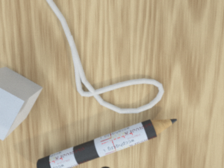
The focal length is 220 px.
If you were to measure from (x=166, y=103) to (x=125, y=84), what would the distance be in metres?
0.042

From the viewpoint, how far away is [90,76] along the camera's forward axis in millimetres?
191

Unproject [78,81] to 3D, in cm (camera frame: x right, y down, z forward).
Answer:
(-2.9, -0.3, 18.7)

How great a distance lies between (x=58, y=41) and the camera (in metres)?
0.184

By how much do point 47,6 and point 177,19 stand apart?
0.110 meters

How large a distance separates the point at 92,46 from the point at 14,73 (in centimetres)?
7.0

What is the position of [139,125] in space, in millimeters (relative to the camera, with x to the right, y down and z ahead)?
(24, 36, 190)

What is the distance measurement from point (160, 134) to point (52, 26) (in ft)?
0.445

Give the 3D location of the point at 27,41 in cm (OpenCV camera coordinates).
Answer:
(-7.1, -3.6, 18.3)

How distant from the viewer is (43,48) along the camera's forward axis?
18.5cm

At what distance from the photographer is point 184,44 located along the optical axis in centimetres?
19.1

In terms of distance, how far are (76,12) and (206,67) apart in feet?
0.399

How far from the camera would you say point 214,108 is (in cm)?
20.3

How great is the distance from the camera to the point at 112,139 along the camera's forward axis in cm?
18.7

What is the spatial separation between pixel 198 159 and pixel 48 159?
13.8 centimetres

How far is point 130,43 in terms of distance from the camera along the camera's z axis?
188 mm

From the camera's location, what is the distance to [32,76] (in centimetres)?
18.8

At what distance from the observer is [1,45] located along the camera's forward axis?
0.182 metres
